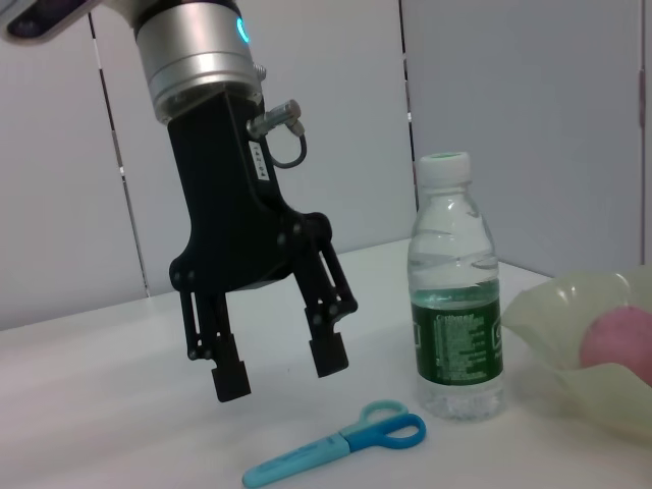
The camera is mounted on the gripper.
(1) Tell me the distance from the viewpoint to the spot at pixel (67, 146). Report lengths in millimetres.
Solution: 748
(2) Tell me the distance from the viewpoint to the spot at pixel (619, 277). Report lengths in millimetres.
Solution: 507
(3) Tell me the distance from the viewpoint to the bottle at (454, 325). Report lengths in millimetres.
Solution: 396
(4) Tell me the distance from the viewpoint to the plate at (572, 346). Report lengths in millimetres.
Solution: 466
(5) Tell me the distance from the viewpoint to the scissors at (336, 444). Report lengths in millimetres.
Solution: 394
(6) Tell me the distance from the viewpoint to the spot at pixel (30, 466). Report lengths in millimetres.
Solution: 433
